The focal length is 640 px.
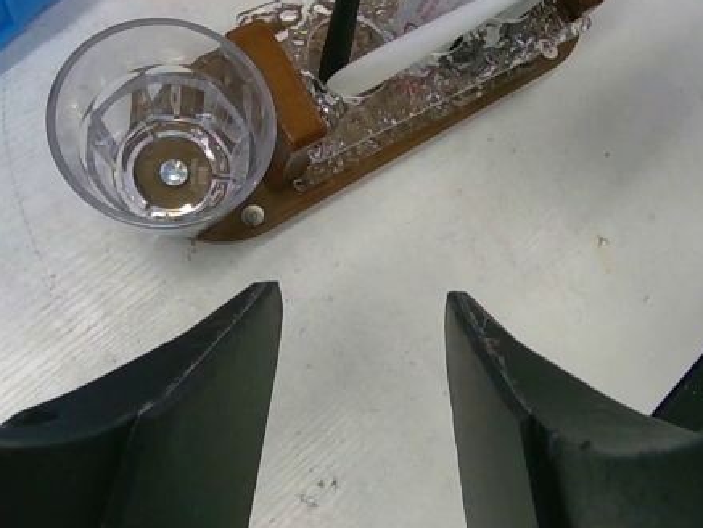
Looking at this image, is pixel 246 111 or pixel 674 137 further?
pixel 674 137

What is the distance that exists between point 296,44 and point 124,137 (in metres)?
0.096

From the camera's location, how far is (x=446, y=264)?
0.387 metres

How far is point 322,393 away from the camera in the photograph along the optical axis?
360 millimetres

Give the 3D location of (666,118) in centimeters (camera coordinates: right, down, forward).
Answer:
(22.8, -10.5, 44.0)

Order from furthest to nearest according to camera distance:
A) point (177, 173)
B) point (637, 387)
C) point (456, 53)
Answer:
point (637, 387) → point (177, 173) → point (456, 53)

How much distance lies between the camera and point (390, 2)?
0.294 metres

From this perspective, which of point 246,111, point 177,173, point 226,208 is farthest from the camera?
point 177,173

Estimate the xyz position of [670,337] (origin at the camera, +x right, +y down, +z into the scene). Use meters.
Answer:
(0.216, 0.050, 0.421)

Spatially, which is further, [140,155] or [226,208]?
[140,155]

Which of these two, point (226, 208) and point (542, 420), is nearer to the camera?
point (542, 420)

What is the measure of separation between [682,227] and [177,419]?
0.436 m

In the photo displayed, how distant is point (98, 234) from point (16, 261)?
4.1cm

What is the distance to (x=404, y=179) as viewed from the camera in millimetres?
386

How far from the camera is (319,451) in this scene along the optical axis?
1.170 feet

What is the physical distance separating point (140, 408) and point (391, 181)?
315 mm

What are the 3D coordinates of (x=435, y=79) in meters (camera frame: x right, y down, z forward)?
(0.040, -0.088, 0.296)

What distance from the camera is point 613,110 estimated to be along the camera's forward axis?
0.430 m

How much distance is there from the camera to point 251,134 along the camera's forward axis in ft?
0.897

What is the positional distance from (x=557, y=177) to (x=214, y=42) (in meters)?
0.253

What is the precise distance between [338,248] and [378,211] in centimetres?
3.4

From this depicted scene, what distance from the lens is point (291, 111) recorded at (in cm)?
26.4

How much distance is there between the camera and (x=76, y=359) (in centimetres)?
33.3
